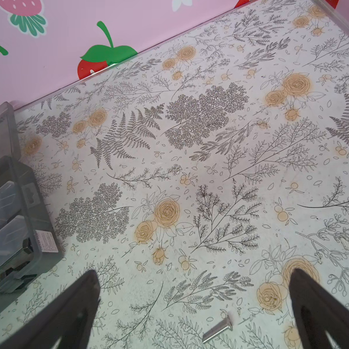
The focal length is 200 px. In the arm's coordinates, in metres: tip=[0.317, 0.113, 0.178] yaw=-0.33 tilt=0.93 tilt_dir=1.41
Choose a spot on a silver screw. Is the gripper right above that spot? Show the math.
Silver screw: at (218, 332)
Where the gripper would land: (225, 276)
Offset right in the picture ≈ -0.011 m
Offset up in the picture ≈ -0.052 m
Picture right, in the arm's axes = (cos(yaw), sin(yaw)) = (cos(-0.33), sin(-0.33)) = (0.946, -0.324)
Picture up, in the arm's axes = (-sin(yaw), cos(yaw)) = (0.324, 0.946)
Move = offset right × picture right + offset up × picture up = -0.011 × (0.946, -0.324) + (-0.052) × (0.324, 0.946) = (-0.027, -0.046) m
Goal = tip + move = (0.317, 0.113) + (-0.027, -0.046) = (0.290, 0.067) m
Length of the move = √((-0.027)² + (-0.046)²) = 0.053 m
Lined up (within 0.02 m)? 0.053 ≥ 0.02, so no
